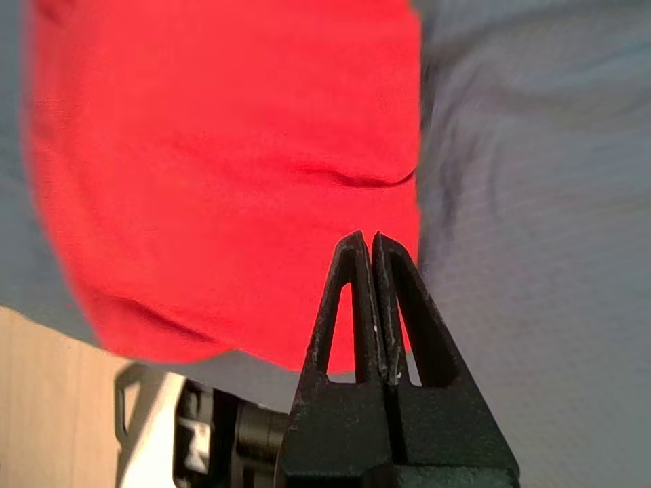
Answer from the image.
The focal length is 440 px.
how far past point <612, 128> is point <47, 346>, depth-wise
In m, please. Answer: Roughly 0.889 m.
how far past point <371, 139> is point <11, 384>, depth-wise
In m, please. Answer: Roughly 0.960 m.
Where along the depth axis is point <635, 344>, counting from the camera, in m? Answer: Roughly 0.239 m.
